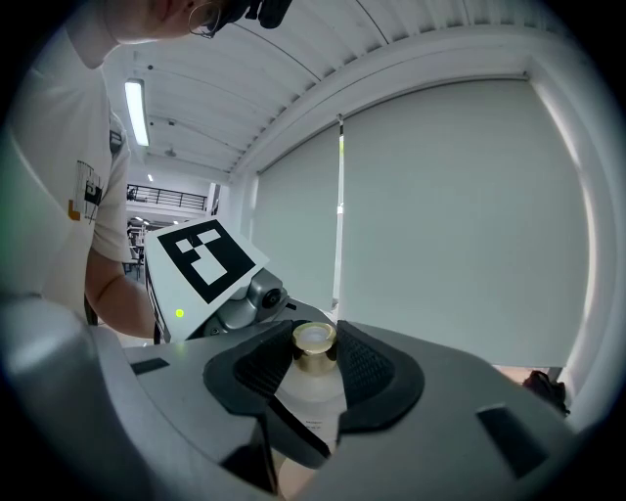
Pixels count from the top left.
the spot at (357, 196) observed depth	110.0 cm
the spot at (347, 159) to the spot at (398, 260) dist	94.9 cm
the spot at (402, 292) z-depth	82.9 cm
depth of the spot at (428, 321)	69.5 cm
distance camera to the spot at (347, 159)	117.5 cm
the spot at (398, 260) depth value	86.4 cm
